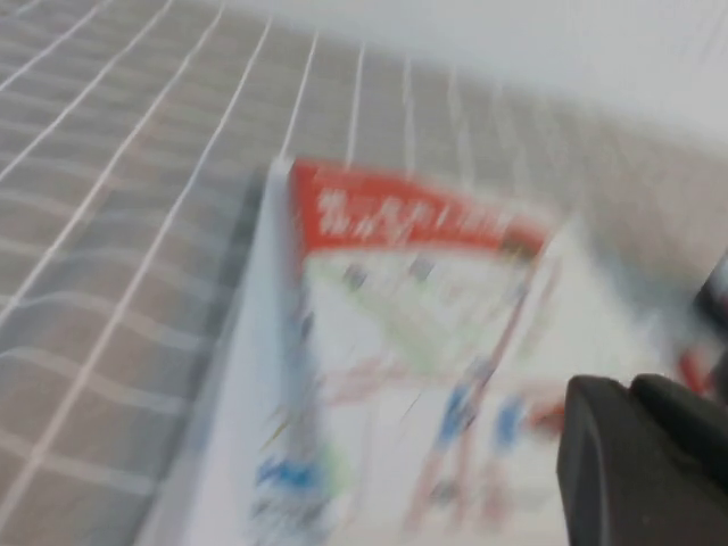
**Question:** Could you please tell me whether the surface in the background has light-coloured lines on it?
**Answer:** Yes, the surface has light-coloured lines on it.

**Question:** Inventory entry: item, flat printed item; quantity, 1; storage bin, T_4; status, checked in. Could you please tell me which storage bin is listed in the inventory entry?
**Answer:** Storage bin T_4

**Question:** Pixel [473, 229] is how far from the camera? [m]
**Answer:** Roughly 0.405 m from the viewpoint.

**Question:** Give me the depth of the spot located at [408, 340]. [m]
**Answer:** That's 0.312 m.

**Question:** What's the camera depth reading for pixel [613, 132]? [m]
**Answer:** Somewhere near 0.725 m.

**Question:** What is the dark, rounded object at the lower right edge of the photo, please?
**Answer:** Part of the gripper

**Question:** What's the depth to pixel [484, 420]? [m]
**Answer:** It's 0.285 m away.

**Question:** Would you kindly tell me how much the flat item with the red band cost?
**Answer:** I'm sorry, but I can't tell its price from the photo.

